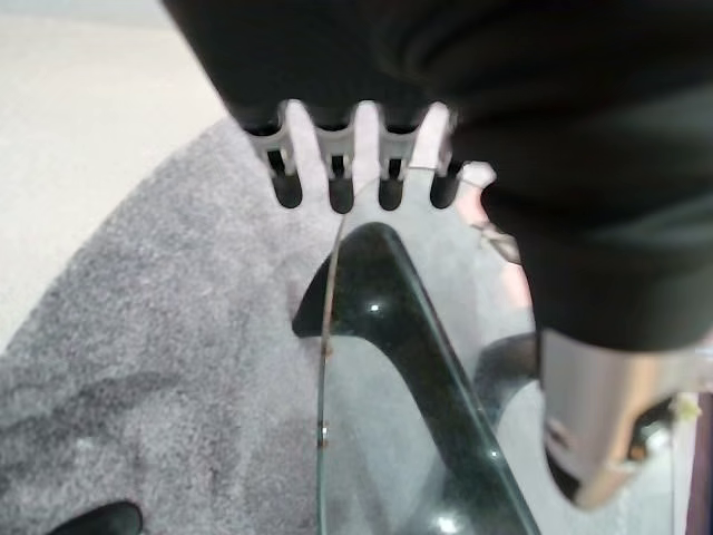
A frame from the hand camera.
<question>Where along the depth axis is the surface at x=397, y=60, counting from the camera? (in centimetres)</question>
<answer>6</answer>
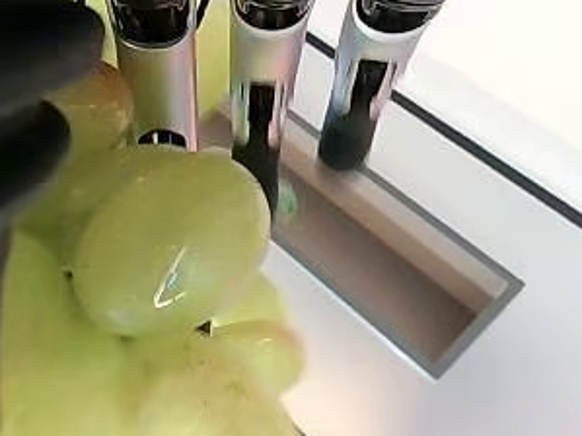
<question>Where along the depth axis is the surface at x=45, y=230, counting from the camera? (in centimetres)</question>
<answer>11</answer>
